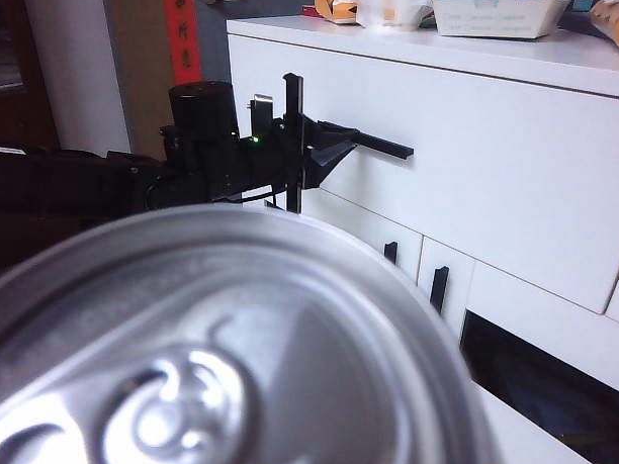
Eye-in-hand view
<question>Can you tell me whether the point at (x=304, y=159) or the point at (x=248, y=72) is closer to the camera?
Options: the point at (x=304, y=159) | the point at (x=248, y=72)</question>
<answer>the point at (x=304, y=159)</answer>
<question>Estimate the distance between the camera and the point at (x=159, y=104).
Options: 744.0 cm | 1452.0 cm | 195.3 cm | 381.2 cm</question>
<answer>195.3 cm</answer>
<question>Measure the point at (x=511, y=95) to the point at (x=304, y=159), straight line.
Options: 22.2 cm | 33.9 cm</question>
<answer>22.2 cm</answer>
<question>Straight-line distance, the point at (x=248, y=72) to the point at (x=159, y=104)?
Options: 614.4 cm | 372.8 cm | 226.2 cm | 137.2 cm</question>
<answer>137.2 cm</answer>
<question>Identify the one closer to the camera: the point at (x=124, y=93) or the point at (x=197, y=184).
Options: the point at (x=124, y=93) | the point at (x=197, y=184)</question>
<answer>the point at (x=197, y=184)</answer>
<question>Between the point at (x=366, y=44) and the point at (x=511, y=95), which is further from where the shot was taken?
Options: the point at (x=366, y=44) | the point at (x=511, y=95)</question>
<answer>the point at (x=366, y=44)</answer>
